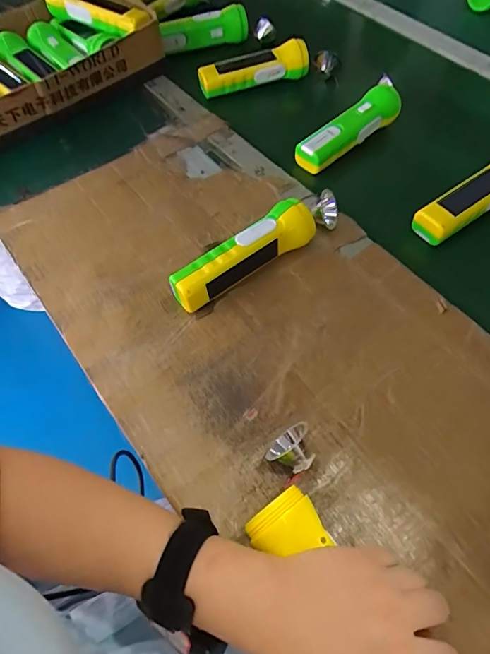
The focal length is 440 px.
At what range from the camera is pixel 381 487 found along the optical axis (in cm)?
36.6

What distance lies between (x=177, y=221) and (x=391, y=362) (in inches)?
11.51

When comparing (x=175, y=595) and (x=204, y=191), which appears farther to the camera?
(x=204, y=191)

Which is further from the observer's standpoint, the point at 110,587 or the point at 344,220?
the point at 344,220

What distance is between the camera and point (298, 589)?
265mm

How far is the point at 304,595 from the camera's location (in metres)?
0.264

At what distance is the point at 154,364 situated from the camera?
0.427 metres

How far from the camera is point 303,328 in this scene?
0.445m

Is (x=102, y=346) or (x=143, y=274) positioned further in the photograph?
(x=143, y=274)

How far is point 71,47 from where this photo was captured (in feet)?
2.238

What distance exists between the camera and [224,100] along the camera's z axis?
68.7 cm

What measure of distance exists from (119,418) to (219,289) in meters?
0.162

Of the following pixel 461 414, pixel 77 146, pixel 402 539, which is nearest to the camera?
pixel 402 539

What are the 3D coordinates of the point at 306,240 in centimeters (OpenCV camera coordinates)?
(6.9, -9.6, 48.5)

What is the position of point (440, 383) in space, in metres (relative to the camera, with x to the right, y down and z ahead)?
(0.184, 0.053, 0.411)

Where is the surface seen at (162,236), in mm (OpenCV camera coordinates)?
(-97, -106, 513)

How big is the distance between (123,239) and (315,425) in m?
0.306

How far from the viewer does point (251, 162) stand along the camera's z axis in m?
0.582

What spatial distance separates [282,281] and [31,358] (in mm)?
1185

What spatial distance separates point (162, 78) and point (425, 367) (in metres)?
0.622

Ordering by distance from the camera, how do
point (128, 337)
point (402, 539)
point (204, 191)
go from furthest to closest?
point (204, 191) → point (128, 337) → point (402, 539)

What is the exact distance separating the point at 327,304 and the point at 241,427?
0.160 m

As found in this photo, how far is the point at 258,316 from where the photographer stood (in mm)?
457
